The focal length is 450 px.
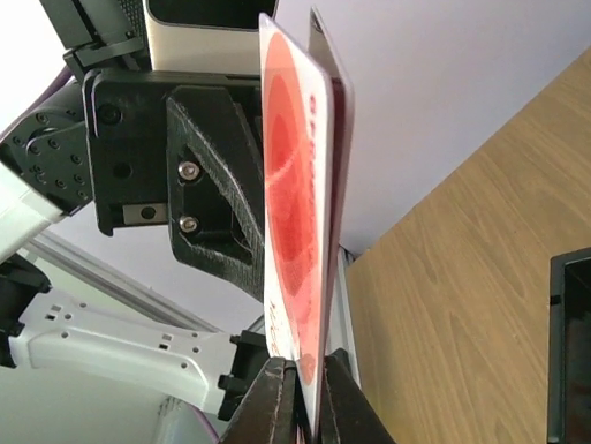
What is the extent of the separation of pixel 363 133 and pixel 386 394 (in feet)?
1.139

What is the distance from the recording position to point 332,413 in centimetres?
6.8

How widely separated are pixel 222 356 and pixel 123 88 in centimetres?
32.9

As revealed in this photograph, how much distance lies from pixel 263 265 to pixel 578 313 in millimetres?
247

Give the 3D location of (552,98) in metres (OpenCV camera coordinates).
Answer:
(0.302, -0.145, 0.521)

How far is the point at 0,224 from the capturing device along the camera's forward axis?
12.19 inches

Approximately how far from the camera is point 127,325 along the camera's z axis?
427mm

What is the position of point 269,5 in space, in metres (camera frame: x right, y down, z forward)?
(-0.009, -0.072, 0.149)

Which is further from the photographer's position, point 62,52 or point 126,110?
point 62,52

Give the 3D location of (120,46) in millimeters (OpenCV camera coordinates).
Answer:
(-84, -84, 218)

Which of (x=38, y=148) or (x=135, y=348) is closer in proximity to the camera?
(x=38, y=148)

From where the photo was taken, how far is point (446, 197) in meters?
0.581

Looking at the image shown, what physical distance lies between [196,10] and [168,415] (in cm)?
94.2

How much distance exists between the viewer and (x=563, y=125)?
1.572ft

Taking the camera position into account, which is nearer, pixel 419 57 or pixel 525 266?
pixel 525 266

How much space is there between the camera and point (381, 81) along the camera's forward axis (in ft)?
1.947

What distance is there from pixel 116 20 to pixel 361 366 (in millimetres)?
437

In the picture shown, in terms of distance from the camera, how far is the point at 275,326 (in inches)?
4.32

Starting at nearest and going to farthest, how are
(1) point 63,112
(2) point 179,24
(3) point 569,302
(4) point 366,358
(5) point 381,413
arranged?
(2) point 179,24 → (1) point 63,112 → (3) point 569,302 → (5) point 381,413 → (4) point 366,358

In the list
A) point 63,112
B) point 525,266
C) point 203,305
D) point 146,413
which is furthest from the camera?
point 146,413

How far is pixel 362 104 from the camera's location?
611 millimetres

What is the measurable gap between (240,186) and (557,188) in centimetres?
41.5

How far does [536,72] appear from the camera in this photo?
1.907 feet
